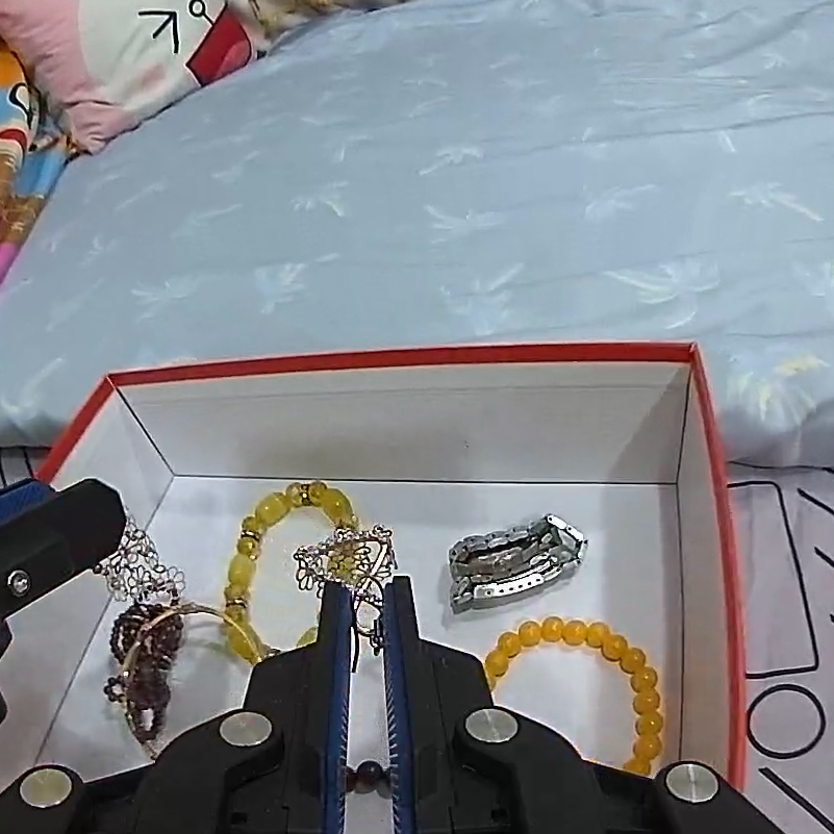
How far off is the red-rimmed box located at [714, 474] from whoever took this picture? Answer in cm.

15.0 centimetres

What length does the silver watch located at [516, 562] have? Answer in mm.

47 millimetres

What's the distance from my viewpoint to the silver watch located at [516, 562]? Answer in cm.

20.8 centimetres

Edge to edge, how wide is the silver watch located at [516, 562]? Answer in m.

0.024 metres

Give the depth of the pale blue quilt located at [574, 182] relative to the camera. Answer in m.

0.330 metres

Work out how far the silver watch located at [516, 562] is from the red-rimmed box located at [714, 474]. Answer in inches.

3.0 inches

